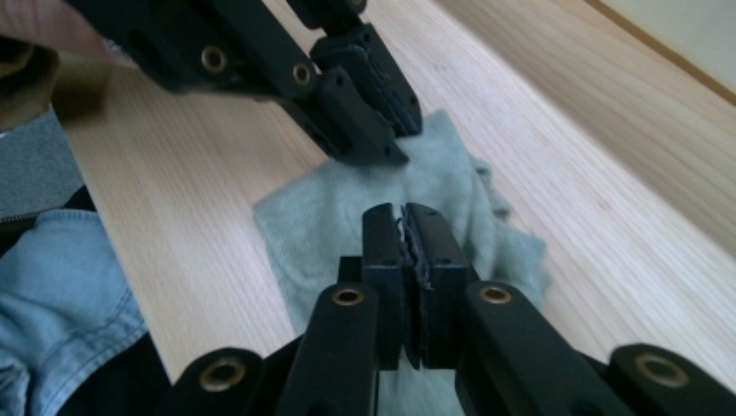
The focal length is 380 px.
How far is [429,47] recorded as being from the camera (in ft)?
0.53

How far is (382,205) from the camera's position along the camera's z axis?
91mm

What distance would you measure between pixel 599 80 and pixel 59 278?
0.31 metres

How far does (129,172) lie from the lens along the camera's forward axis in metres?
0.17

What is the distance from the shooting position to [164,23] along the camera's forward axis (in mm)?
68

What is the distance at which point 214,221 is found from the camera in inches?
5.95

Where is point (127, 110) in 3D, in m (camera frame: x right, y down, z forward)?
(-0.113, -0.046, 0.177)

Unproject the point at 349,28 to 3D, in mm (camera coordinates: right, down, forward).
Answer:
(-5, -56, 117)

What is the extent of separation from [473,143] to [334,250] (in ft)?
0.23

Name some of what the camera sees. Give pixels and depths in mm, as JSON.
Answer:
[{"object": "cloth", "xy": [313, 234], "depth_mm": 116}]

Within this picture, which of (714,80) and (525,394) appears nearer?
(525,394)

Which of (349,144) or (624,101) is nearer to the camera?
(349,144)

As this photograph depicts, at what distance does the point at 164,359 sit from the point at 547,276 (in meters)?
0.14

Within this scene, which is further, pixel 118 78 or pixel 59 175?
pixel 59 175

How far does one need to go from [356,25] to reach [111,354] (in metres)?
0.21

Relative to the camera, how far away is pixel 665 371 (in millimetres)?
50

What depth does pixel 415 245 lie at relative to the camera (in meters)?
0.08

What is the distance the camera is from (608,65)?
144 millimetres
